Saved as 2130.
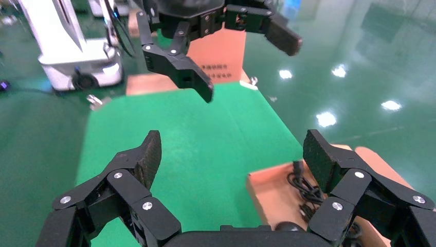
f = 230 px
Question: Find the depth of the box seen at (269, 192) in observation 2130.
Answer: ~0.52 m

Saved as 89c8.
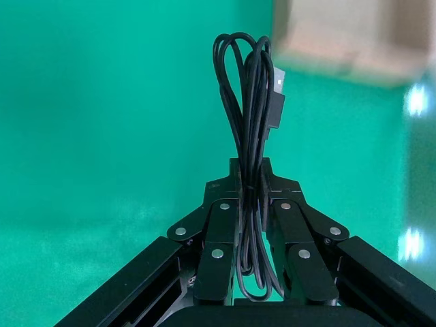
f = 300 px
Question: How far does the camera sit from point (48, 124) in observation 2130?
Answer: ~1.64 m

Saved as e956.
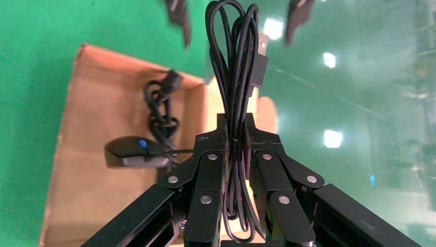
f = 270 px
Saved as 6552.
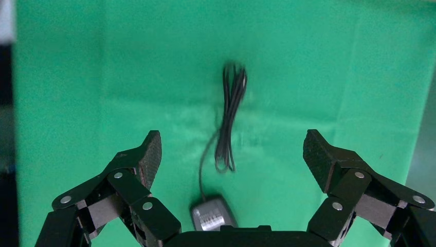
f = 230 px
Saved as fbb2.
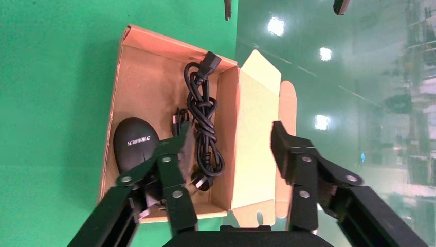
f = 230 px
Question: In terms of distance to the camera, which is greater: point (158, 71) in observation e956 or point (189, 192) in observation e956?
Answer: point (158, 71) in observation e956

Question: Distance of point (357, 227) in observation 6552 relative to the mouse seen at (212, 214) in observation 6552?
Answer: ~0.25 m

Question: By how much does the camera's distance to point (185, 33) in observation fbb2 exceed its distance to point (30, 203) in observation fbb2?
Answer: ~0.12 m

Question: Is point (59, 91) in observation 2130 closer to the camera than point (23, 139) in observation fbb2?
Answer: no

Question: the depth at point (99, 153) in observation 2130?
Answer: ~0.60 m

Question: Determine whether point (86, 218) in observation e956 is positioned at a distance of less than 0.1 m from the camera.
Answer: no

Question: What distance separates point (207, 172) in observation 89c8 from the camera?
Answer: ~0.31 m

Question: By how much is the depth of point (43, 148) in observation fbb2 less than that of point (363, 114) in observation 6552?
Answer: 0.08 m

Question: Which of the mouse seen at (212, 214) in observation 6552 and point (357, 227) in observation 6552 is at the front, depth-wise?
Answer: the mouse seen at (212, 214) in observation 6552

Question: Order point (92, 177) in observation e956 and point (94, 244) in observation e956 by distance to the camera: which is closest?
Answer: point (94, 244) in observation e956

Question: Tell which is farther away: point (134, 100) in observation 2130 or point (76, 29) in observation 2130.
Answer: point (76, 29) in observation 2130

